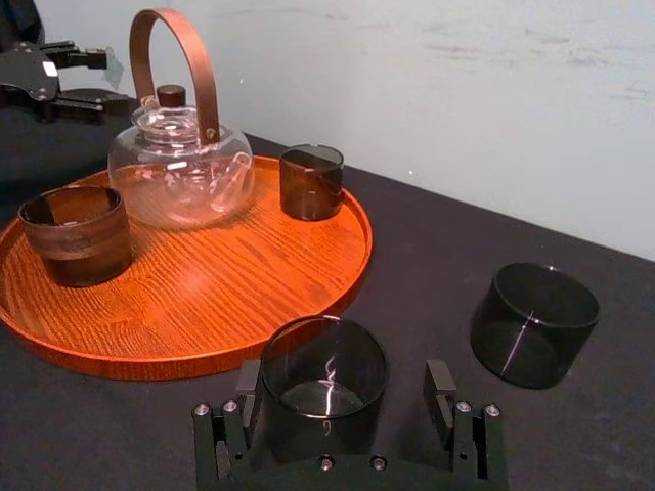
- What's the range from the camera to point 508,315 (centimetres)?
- 25.4 centimetres
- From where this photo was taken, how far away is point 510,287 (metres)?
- 0.294 metres
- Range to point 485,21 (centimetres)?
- 40.7 centimetres
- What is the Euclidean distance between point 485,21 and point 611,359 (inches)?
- 13.3 inches
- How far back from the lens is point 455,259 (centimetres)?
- 38.9 centimetres
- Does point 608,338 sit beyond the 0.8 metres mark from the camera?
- no
